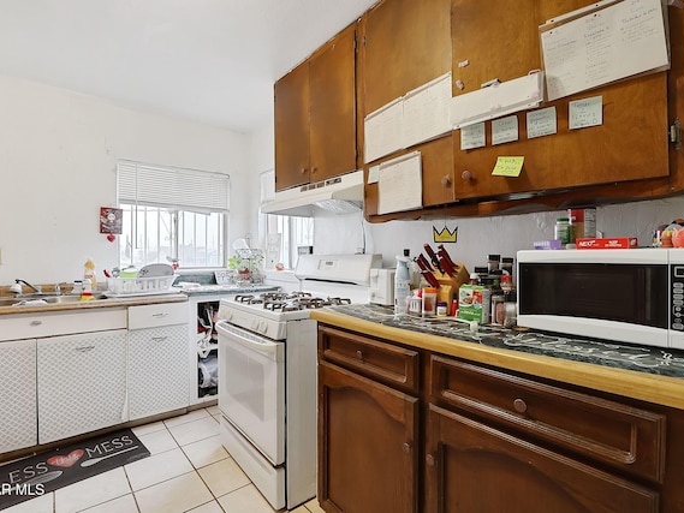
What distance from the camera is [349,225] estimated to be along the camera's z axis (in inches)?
93.6

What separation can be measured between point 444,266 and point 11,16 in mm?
2500

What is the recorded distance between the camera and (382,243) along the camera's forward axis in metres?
2.11

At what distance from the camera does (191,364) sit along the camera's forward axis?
266 cm

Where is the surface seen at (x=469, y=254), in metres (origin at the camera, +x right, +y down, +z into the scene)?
(0.60, -0.01, 1.65)

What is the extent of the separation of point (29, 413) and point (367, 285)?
6.90 feet

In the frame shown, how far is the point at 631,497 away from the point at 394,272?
111cm

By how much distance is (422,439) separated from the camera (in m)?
1.12

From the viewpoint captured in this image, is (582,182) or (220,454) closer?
(582,182)

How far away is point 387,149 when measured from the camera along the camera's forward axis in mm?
1622

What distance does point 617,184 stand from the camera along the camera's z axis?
970 millimetres

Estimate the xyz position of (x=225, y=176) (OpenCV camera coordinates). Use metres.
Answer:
(-1.15, -0.80, 3.50)

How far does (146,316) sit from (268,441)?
4.36ft

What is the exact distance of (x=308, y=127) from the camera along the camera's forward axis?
217 cm

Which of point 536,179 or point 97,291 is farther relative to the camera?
point 97,291

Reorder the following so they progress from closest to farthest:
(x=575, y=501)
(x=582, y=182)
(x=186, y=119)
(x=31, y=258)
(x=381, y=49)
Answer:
(x=575, y=501) < (x=582, y=182) < (x=381, y=49) < (x=31, y=258) < (x=186, y=119)

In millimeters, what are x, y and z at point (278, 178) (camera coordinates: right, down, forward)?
(-443, -545, 2463)

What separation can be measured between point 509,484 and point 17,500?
7.37 feet

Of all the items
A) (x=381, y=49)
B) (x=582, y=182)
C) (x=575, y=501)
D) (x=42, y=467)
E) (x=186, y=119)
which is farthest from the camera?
(x=186, y=119)

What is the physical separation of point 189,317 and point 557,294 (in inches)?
94.6

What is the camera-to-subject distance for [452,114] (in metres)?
1.27

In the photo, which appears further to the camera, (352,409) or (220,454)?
(220,454)

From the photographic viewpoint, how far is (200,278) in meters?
3.30
